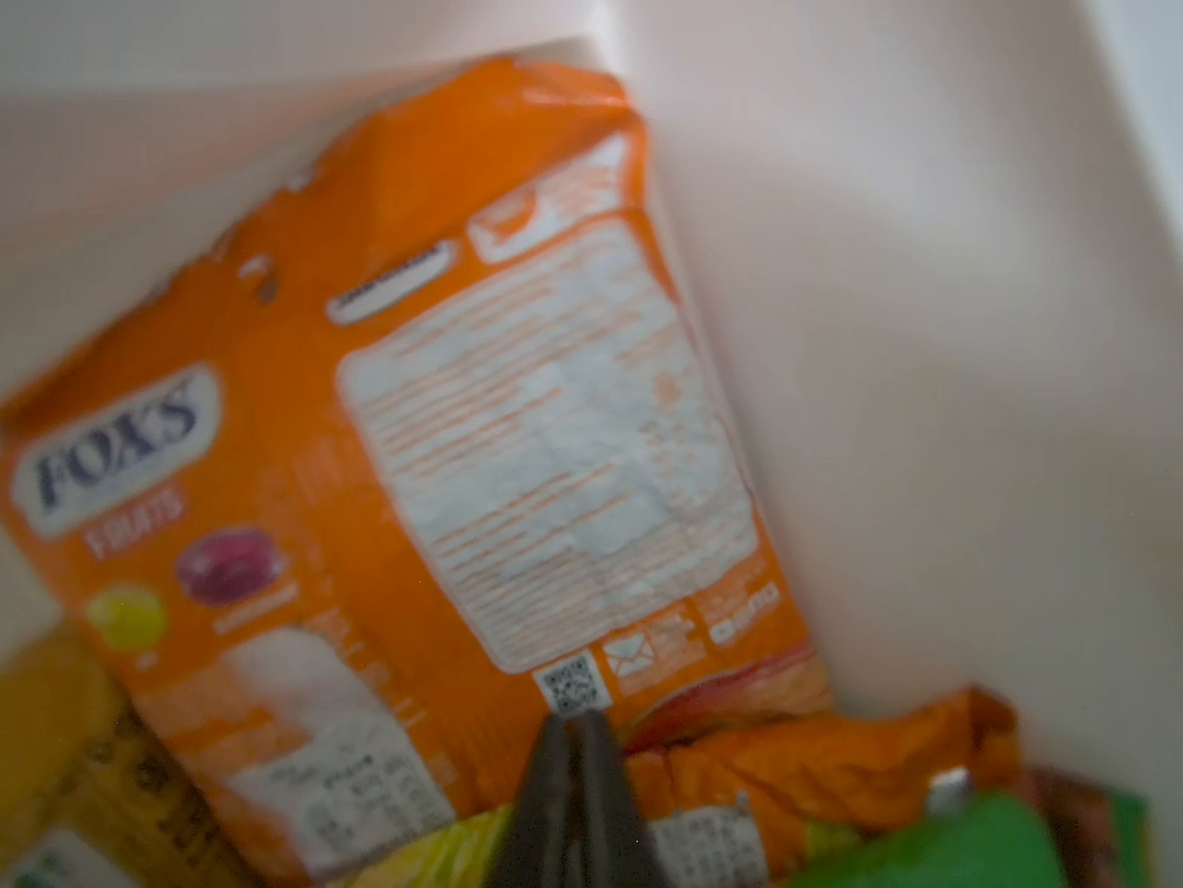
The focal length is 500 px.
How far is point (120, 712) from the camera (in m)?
0.09
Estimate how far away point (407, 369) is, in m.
0.08
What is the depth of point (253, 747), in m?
0.09
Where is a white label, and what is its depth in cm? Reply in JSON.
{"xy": [106, 457], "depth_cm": 8.5}
